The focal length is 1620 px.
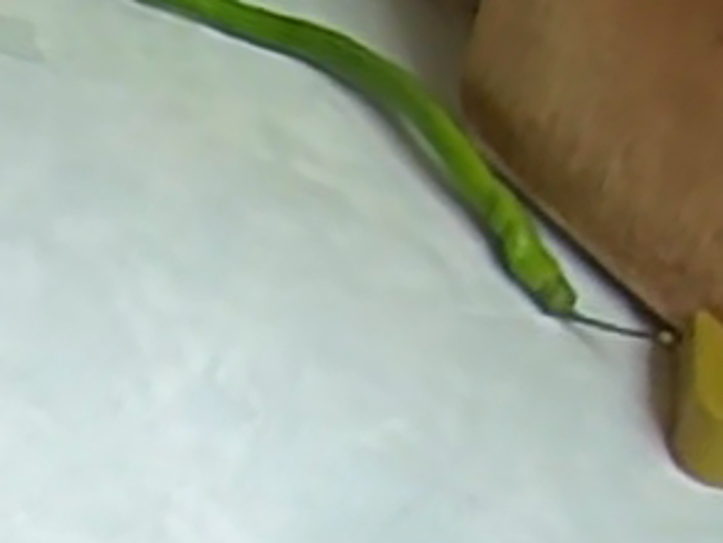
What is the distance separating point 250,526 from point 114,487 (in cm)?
4.1

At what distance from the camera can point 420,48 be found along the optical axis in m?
0.655

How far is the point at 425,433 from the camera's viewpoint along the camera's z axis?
1.608 feet

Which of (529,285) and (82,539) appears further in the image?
(529,285)

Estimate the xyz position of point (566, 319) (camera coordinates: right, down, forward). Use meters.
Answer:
(0.066, 0.016, 0.527)

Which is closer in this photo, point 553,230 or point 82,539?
point 82,539

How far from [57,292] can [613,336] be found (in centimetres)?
17.8

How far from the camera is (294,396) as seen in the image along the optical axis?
1.613 ft

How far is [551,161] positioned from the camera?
0.542m

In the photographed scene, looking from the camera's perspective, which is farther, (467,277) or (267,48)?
(267,48)

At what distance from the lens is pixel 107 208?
0.551 metres

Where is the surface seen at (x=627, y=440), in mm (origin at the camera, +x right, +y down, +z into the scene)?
(81, 51, 495)

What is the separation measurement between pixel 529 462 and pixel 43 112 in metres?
0.220

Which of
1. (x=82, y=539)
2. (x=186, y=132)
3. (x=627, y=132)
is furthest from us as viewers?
(x=186, y=132)

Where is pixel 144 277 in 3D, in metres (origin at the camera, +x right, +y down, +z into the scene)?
(-0.070, 0.002, 0.524)

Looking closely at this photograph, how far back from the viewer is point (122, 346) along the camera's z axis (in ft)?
1.633

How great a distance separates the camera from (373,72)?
596mm

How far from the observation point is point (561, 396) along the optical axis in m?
0.507

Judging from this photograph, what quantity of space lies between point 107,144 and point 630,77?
18.5 centimetres

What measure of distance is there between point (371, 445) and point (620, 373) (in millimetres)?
86

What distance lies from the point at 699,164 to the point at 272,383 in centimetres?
14.6

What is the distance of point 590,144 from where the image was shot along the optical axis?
0.529 m

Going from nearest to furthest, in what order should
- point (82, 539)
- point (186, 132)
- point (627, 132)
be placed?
1. point (82, 539)
2. point (627, 132)
3. point (186, 132)
